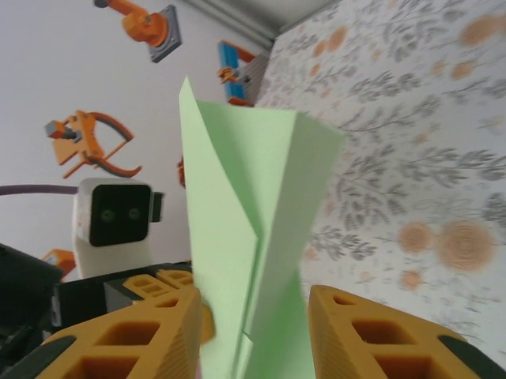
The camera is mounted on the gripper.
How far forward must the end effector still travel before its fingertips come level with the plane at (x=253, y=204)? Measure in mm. 50
